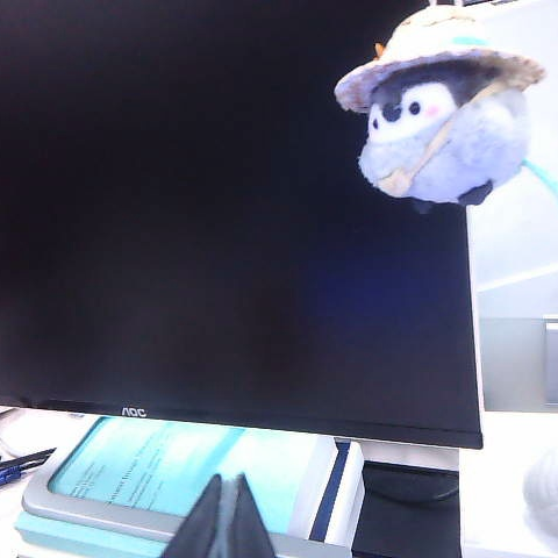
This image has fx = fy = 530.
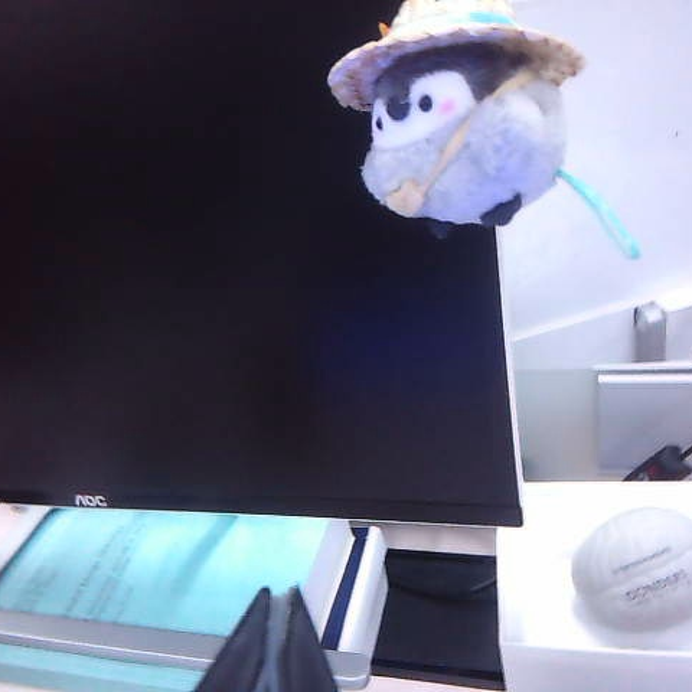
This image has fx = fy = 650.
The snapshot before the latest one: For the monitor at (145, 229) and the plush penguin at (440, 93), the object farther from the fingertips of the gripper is the monitor.
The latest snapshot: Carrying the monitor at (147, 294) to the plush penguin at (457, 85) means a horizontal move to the right in the frame.
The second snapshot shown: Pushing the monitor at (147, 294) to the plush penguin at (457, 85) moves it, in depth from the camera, closer
